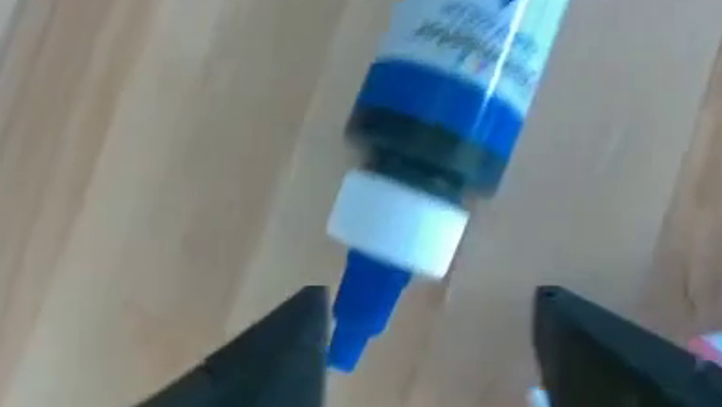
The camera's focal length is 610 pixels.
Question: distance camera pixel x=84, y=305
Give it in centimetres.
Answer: 14.8 cm

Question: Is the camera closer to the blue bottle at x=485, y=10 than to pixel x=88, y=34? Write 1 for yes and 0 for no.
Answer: 1

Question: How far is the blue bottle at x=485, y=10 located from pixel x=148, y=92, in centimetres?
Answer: 8.5 cm

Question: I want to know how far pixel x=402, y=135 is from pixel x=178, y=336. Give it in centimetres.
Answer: 7.5 cm

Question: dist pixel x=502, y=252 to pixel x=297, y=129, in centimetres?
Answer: 5.8 cm

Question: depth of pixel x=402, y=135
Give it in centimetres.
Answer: 11.5 cm

